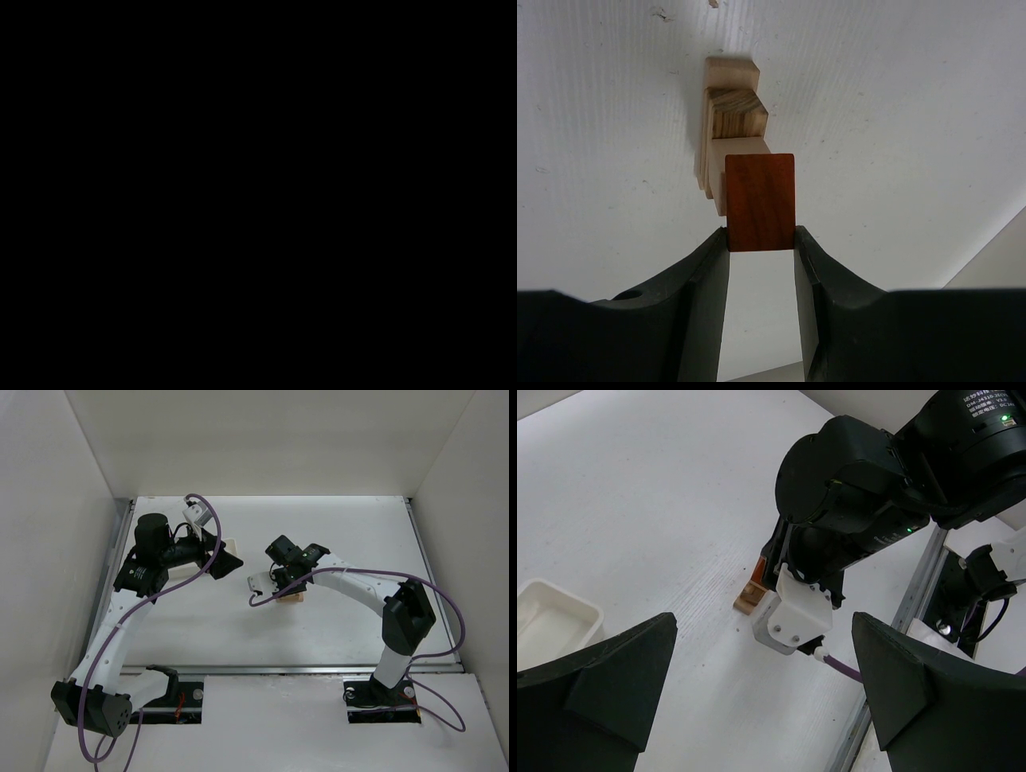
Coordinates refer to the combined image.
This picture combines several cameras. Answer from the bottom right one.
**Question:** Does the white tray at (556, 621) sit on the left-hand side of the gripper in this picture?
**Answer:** yep

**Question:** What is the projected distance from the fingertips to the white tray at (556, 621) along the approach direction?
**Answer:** Roughly 134 mm.

